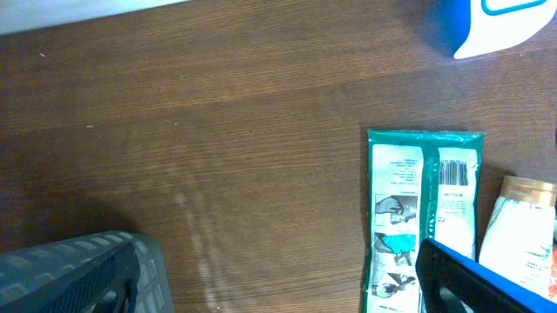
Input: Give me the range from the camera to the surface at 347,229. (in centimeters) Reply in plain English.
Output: The distance between the lens and the surface at 347,229 is 36.7 cm.
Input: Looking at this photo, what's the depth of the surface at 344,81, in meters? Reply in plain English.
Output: In camera coordinates, the surface at 344,81 has a depth of 0.376 m.
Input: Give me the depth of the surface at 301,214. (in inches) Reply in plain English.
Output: From the lens, the surface at 301,214 is about 14.6 in away.
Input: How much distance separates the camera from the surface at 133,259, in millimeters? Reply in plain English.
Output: The z-distance from the camera to the surface at 133,259 is 94 mm.
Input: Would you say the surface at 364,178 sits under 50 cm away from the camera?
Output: yes
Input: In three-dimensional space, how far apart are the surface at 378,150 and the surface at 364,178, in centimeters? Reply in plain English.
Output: As the crow flies, the surface at 378,150 to the surface at 364,178 is 4.1 cm.
